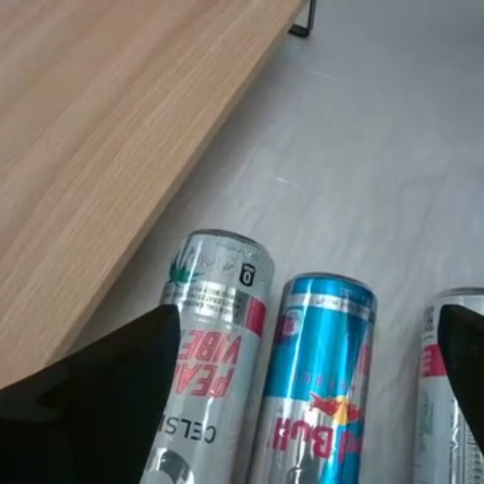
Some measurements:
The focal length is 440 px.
You point straight at the Red Bull can seen at column 308, row 442 after moving 0.3 inches to the right and 3.6 inches down.
Counting only the direction the gripper points, the Red Bull can seen at column 308, row 442 is ahead of the jaw tips by 2.2 inches.
